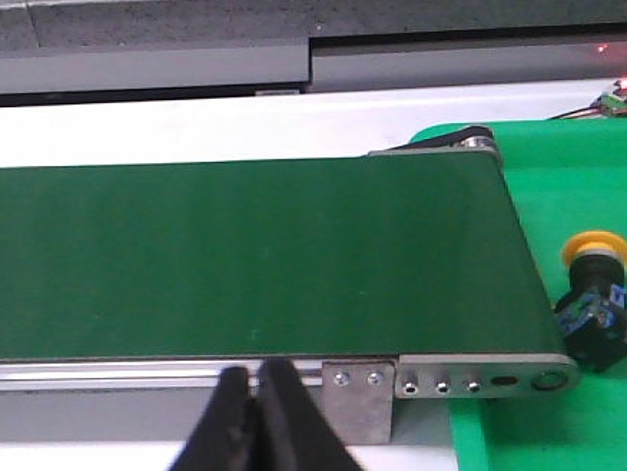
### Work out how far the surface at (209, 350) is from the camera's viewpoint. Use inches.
13 in

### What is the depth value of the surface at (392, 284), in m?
0.36 m

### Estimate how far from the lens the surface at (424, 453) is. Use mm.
375 mm

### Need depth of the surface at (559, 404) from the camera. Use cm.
39 cm

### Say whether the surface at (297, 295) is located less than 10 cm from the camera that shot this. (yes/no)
no

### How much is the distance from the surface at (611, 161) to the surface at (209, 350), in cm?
34 cm

